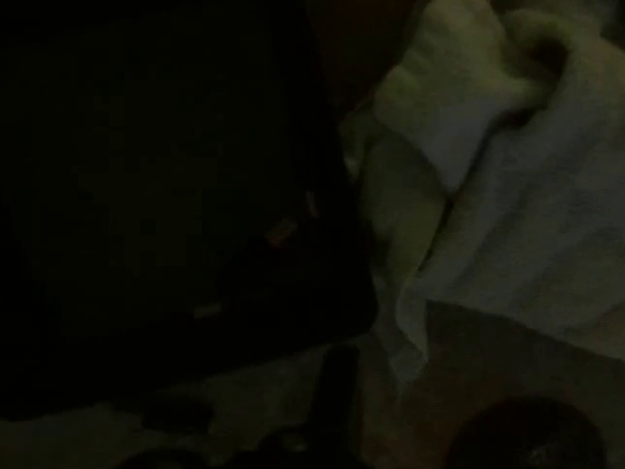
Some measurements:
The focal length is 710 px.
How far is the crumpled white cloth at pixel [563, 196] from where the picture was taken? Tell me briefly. Somewhere near 29.7 centimeters.
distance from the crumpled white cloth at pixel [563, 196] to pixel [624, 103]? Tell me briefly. Close to 5.0 centimeters.
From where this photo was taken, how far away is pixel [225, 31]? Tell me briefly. The depth is 33.4 centimeters.
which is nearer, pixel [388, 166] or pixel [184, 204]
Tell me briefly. That would be pixel [388, 166].
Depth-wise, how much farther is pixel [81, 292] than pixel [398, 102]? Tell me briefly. 9.3 centimeters farther.
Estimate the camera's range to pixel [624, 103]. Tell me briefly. 26.1 centimeters.
